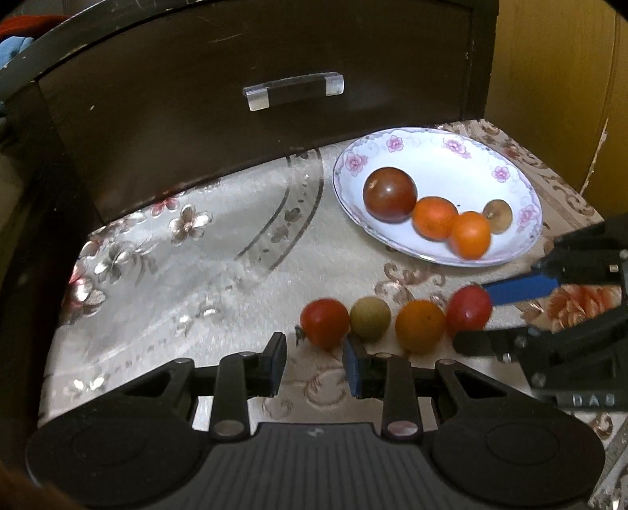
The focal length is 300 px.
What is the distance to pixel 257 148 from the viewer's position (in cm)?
27.2

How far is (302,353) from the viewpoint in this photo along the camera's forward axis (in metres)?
0.169

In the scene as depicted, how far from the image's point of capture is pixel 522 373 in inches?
5.59

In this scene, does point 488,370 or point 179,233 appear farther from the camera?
point 179,233

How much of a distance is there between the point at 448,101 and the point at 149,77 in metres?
0.324

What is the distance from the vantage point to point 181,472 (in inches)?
1.57

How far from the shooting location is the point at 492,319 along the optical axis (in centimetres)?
17.0

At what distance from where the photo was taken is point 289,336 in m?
0.177

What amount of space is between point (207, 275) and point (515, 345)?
0.204 metres

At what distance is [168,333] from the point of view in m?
0.180

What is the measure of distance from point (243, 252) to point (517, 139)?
84.8cm

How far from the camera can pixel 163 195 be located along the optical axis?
0.865ft

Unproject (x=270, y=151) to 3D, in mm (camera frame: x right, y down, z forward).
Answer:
(-44, -103, 281)

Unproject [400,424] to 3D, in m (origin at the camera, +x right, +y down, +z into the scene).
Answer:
(0.021, 0.040, 0.059)

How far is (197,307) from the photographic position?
0.194 meters

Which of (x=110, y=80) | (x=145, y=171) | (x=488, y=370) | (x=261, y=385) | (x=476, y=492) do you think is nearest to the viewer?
(x=476, y=492)

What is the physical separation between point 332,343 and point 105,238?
243 mm

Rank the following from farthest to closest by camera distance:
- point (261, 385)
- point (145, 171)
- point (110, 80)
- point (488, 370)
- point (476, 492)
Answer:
point (145, 171) > point (110, 80) > point (488, 370) > point (261, 385) > point (476, 492)

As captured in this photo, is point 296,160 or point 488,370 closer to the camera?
point 488,370

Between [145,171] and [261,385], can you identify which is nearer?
[261,385]

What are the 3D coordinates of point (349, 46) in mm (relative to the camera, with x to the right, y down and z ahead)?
(32, -196, 226)

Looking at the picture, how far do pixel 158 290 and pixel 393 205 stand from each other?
18.7 centimetres

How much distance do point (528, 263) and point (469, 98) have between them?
23.8 centimetres
